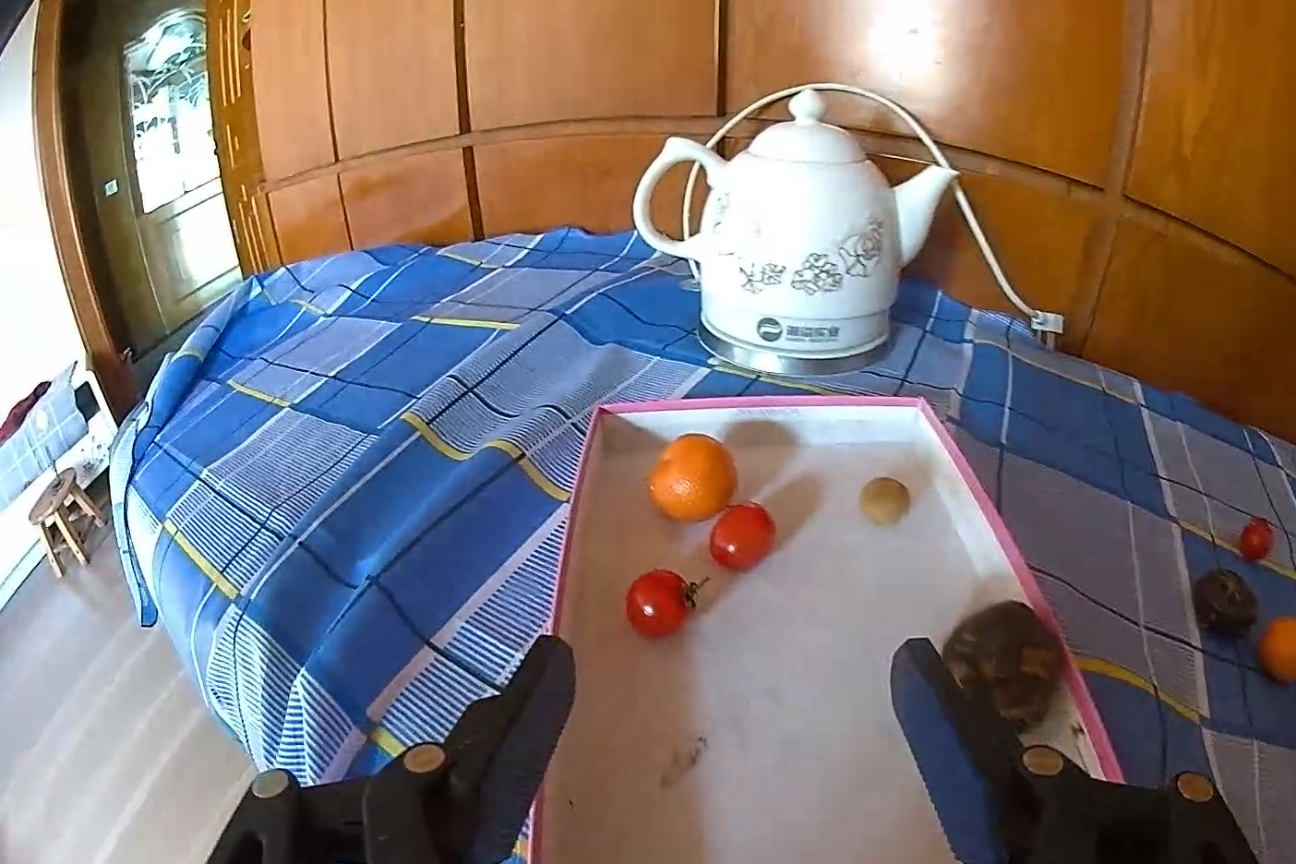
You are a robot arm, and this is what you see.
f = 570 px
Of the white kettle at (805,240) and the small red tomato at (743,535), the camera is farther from the white kettle.
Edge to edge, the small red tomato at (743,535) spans 3 centimetres.
